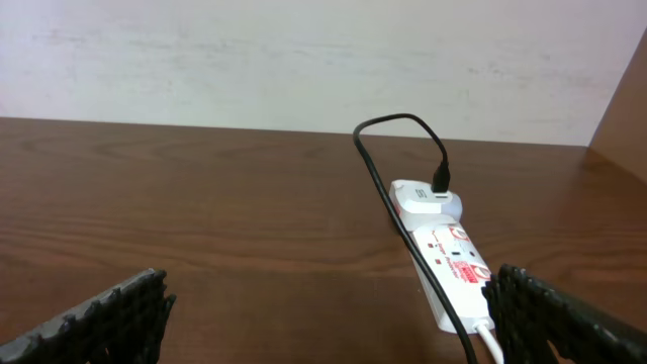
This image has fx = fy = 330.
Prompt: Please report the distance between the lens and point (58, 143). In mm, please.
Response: Looks like 546 mm.

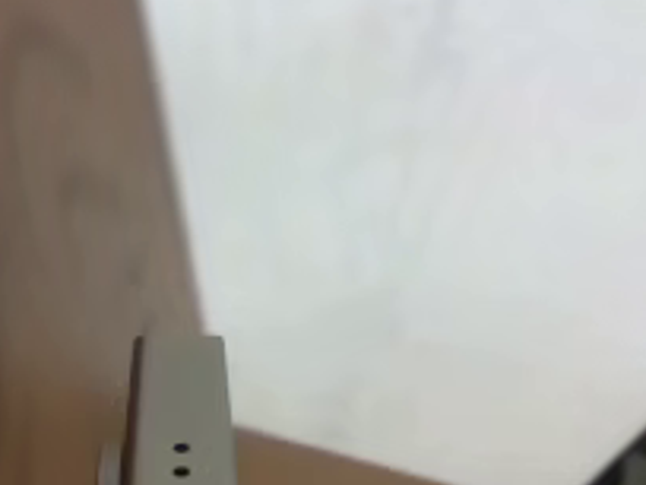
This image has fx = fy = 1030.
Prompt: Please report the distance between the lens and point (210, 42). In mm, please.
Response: Looks like 527 mm.

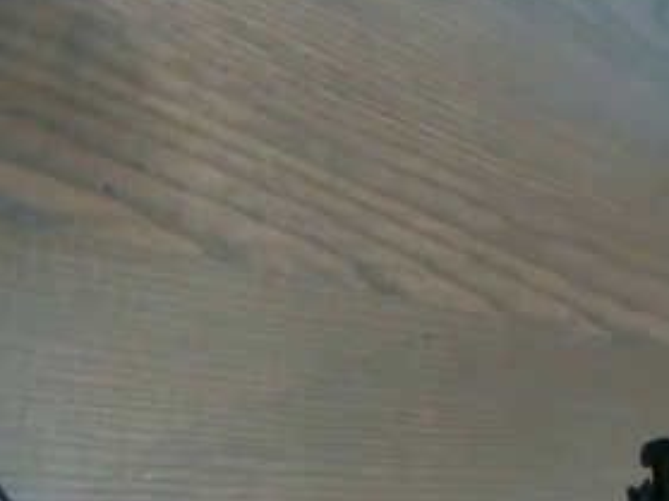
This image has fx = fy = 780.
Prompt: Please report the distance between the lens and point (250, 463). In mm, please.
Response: Looks like 308 mm.

